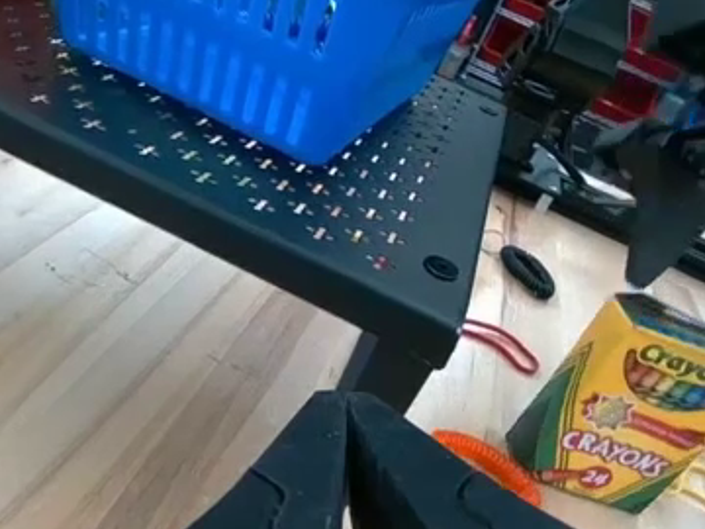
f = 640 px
Can the hand, opened 4 cm, get around the crayon box? no
Estimate the physical length of the crayon box from the picture. approximately 10.2 cm
Figure out whether the crayon box or the blue basket is nearer the camera. the blue basket
